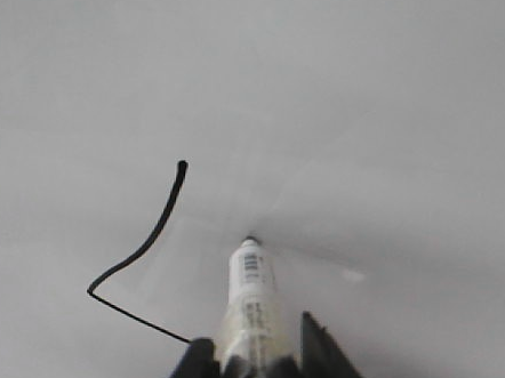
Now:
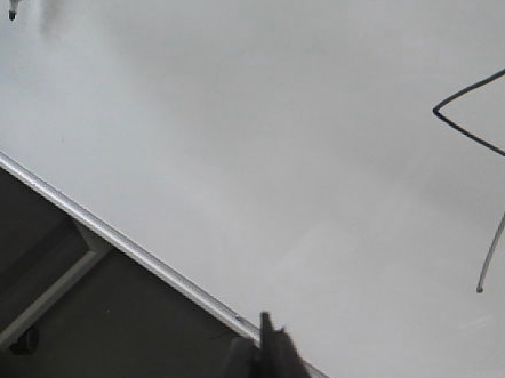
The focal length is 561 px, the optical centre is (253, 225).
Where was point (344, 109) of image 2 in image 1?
[1, 288]
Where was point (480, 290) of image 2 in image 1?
out of view
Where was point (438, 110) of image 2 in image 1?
[92, 291]
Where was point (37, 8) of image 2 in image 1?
out of view
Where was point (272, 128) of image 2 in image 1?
out of view
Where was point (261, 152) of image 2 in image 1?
out of view
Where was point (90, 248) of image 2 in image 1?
out of view
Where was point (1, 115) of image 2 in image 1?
out of view
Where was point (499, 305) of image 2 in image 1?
out of view
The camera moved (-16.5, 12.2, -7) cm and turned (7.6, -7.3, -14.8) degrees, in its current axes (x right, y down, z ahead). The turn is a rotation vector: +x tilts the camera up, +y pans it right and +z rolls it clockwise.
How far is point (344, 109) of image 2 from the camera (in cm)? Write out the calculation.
In image 1: (1, 288)
Lens distortion: small
Without the rotation = (1, 288) rotated by (-7.6, 7.3, 14.8) degrees = (62, 303)
Parallax in x = 62 − 344 = -282 px
Pixels from centre = 62 − 253 = -191 px
Depth = (focal length × move right − pixels from centre × move ahead) ÷ parallax = (561 × (-16.5) − (-191) × (-7)) ÷ (-282) = (-9256.5 − 1337) ÷ (-282) = -10593.5 ÷ (-282) = 37.6 cm
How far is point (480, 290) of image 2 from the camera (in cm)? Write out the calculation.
In image 1: out of view, so can't triangulate
Depth ≈ 36.4 cm
